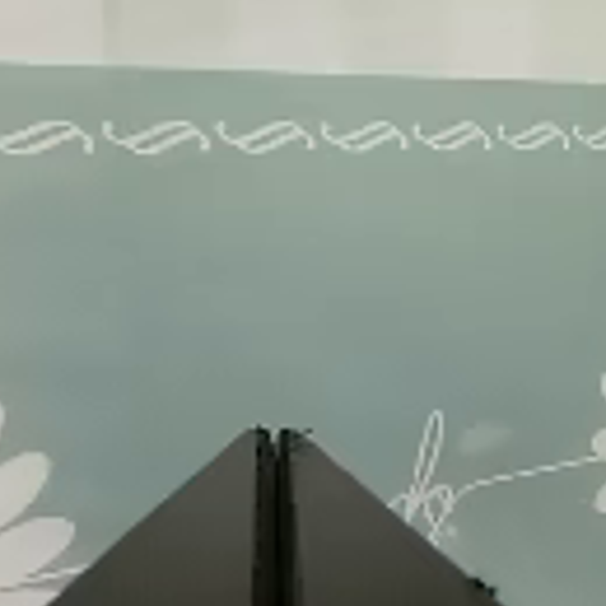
Input: The point at (575, 34) vs the point at (34, 347): is the first one nearer the camera? Return a boolean.
Output: False
Input: does the point at (123, 482) sit closer to the lens than the point at (482, 379) does
Return a boolean.
Output: True
Input: How far into the scene is the point at (440, 314), counting from the camera? In centimeters, please.
Output: 36.2 cm.
Input: How far into the scene is the point at (296, 20), counting from the camera? In centimeters, please.
Output: 32.9 cm.
Input: Report the depth value at the point at (421, 272). In centimeters, please.
Output: 35.7 cm.
